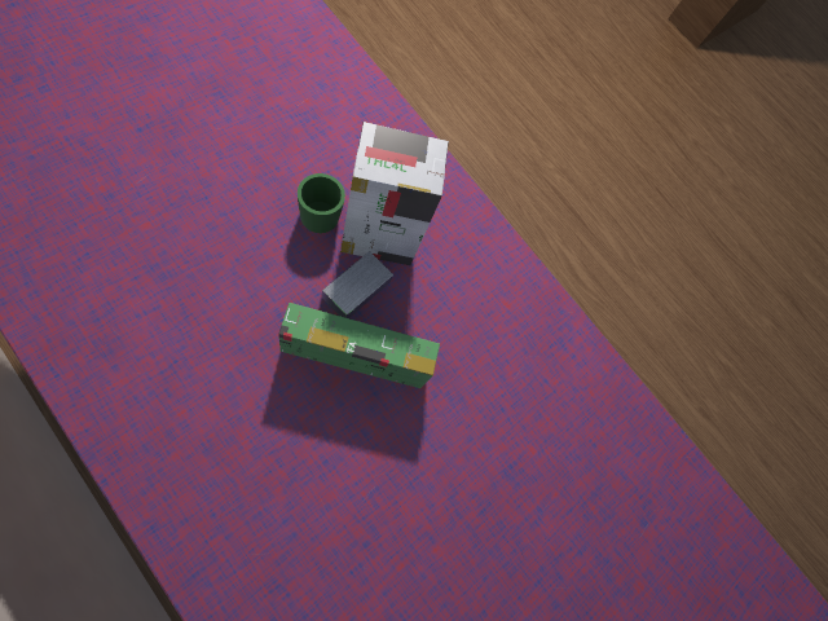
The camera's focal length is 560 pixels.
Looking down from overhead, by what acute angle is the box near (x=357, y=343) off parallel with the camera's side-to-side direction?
Approximately 13 degrees.
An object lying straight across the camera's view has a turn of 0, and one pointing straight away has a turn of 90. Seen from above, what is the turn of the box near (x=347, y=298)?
Approximately 46 degrees.
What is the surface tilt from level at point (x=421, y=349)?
Approximately 0 degrees.
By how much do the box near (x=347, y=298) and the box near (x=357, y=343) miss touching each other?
Approximately 0.8 inches.
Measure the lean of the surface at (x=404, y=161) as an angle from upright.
Approximately 90 degrees.
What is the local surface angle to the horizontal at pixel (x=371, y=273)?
Approximately 0 degrees.
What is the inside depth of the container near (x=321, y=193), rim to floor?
Approximately 2.2 inches.
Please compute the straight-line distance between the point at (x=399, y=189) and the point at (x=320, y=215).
Approximately 5.9 inches.
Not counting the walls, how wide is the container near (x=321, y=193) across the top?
Approximately 2.0 inches.
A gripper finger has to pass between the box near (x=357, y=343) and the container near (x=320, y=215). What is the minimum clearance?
Approximately 5.0 inches.
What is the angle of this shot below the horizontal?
Approximately 68 degrees.
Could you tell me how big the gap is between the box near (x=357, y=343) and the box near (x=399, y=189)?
Approximately 4.5 inches.
